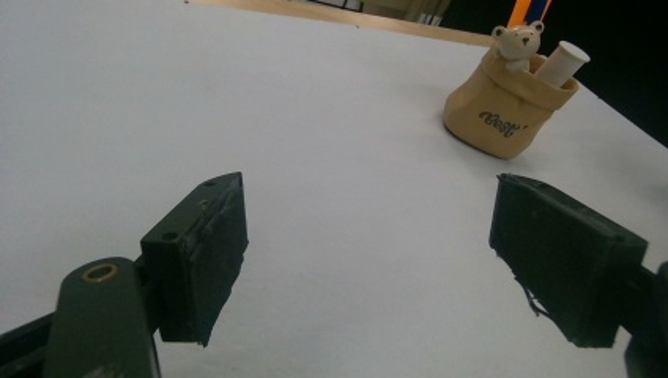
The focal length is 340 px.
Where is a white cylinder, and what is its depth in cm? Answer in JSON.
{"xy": [566, 59], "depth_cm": 26.9}
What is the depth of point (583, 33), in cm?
106.5
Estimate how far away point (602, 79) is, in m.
1.035
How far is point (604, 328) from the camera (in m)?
0.070
